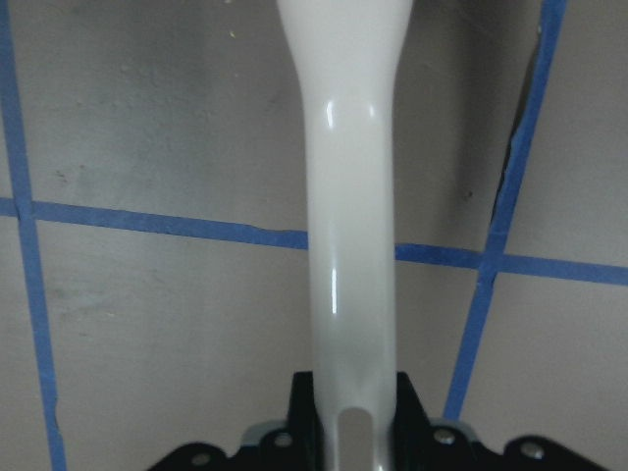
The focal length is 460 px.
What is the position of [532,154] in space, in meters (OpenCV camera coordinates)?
(0.099, -0.038, 0.208)

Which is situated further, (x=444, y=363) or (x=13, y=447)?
(x=13, y=447)

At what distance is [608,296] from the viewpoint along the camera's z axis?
0.231m

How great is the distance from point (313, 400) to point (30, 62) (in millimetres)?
194

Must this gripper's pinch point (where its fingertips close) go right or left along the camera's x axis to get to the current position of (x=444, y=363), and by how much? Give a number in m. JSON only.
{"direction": "right", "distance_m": 0.058}

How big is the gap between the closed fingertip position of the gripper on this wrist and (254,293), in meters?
0.096

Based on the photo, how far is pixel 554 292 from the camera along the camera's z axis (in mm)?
232

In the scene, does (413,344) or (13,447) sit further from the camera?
(13,447)

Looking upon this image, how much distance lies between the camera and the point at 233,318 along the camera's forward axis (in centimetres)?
24.7

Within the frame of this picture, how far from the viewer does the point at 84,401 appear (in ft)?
0.894

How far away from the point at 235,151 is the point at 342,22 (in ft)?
0.387

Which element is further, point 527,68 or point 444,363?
point 444,363

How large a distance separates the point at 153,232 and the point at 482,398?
0.662ft

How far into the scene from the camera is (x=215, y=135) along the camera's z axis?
0.213 meters

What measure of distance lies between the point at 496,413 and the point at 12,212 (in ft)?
0.930

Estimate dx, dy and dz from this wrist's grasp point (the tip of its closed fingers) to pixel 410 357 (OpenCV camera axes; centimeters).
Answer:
(4.0, 0.8, 9.0)

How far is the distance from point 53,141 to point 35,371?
0.139 m

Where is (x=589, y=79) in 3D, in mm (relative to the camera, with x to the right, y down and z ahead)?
(118, -68, 195)

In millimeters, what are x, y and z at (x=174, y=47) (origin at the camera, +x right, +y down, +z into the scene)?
(-62, -83, 200)

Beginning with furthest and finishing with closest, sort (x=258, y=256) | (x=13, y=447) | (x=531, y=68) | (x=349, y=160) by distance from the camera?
(x=13, y=447)
(x=258, y=256)
(x=531, y=68)
(x=349, y=160)

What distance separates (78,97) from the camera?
20.9 centimetres

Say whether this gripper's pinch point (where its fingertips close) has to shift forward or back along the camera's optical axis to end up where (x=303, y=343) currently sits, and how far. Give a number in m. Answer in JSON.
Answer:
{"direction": "forward", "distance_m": 0.090}

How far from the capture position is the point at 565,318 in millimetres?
237

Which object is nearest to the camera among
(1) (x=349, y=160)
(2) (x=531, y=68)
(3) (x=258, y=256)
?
(1) (x=349, y=160)

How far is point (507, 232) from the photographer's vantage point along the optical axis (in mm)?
222

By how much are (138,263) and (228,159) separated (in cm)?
7.5

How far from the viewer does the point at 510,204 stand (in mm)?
217
